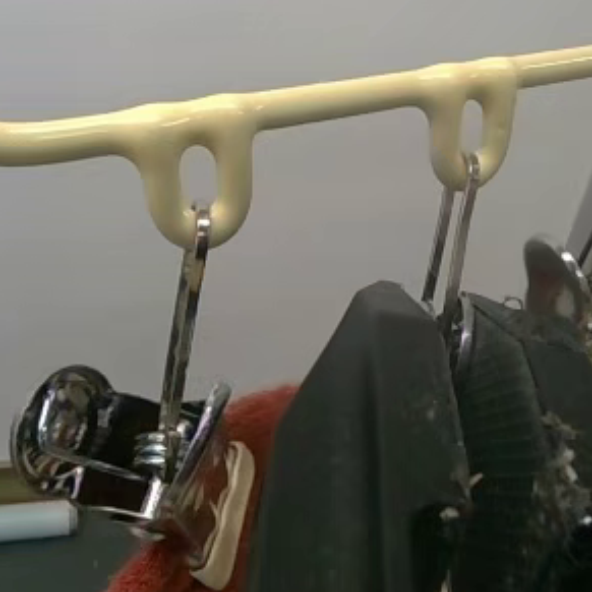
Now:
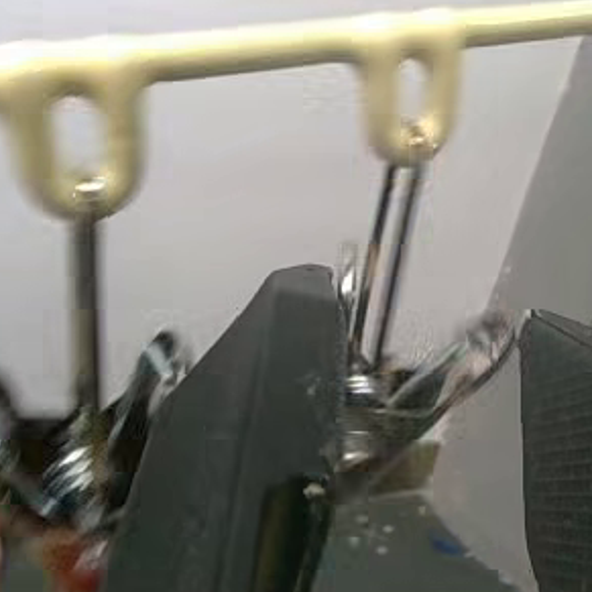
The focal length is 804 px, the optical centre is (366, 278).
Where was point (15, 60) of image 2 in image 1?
moved
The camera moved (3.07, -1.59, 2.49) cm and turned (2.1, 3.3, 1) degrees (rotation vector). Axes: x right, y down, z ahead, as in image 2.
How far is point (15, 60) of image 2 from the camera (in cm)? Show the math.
Same point in image 1: it moved, so can't triangulate
Depth by eye ≈ 9.1 cm
